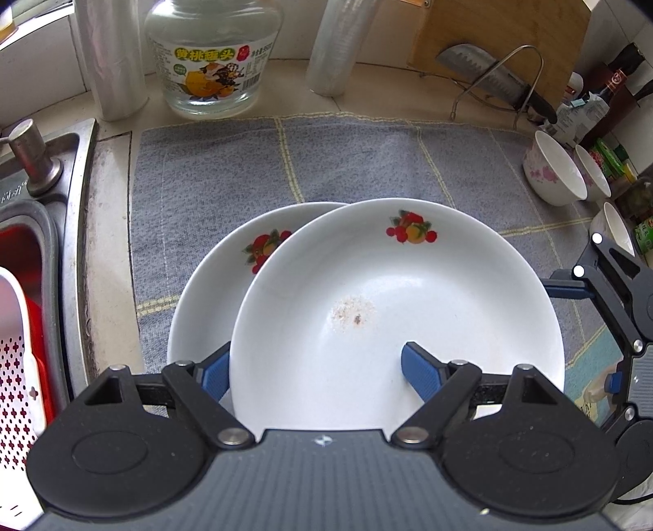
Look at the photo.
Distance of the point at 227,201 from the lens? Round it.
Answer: Approx. 21 centimeters
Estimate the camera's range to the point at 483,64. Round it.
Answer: Approx. 26 centimeters
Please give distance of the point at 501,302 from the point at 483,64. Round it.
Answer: Approx. 30 centimeters
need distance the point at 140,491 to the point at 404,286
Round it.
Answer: Approx. 15 centimeters
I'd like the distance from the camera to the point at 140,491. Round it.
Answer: Approx. 4 centimeters
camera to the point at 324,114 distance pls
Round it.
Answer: Approx. 26 centimeters
